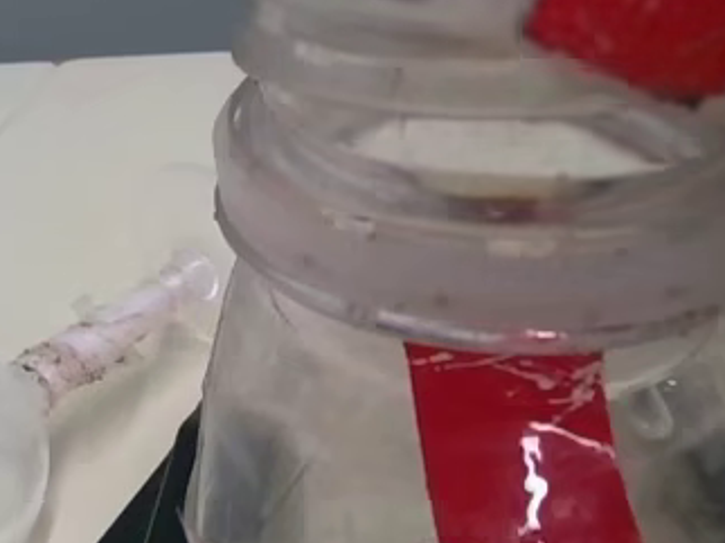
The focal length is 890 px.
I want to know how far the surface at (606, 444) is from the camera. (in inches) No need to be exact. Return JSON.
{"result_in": 2}
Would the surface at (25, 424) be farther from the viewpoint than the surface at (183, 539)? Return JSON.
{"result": true}
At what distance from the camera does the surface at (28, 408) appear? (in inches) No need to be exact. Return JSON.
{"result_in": 9}
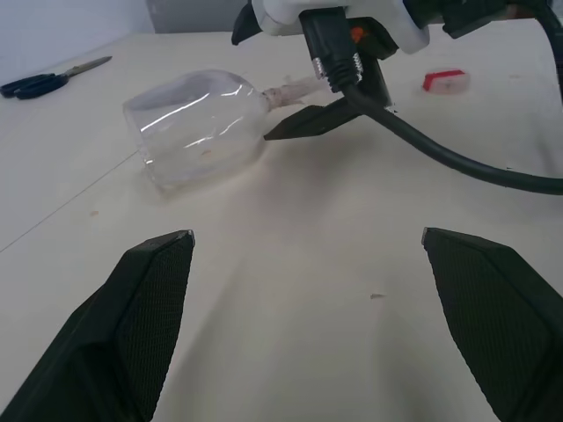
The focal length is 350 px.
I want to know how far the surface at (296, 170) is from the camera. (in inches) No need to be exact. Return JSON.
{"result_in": 10}
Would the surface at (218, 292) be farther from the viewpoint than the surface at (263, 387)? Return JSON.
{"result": true}
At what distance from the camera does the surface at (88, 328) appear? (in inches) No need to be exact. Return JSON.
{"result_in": 2}
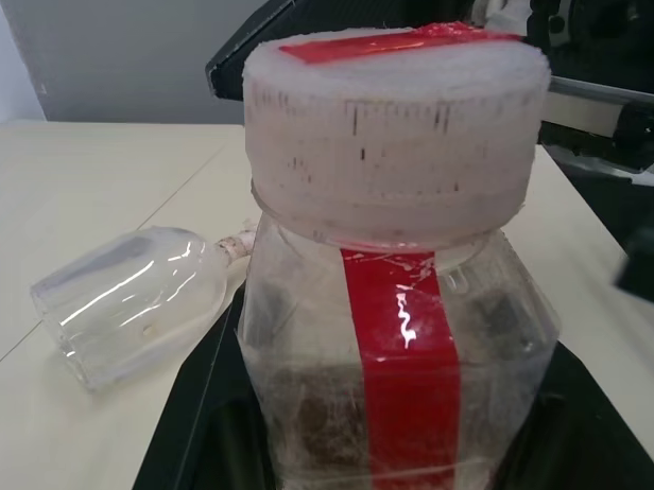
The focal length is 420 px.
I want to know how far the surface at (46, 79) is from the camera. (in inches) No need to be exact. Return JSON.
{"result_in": 29}
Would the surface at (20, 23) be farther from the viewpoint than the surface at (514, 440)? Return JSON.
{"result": true}
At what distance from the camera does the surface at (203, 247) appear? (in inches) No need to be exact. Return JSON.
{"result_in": 10}
